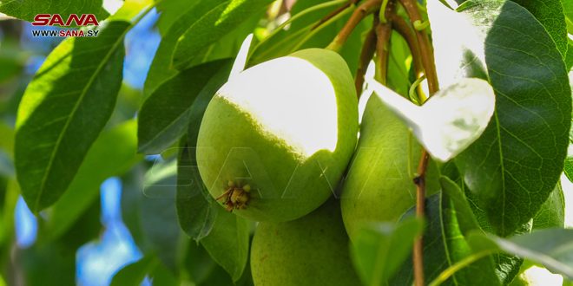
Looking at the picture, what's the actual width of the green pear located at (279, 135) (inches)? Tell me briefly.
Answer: 2.6 in
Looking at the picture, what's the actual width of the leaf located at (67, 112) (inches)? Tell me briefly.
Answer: 1.5 in
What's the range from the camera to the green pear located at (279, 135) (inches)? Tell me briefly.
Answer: Maybe 17.1 in.
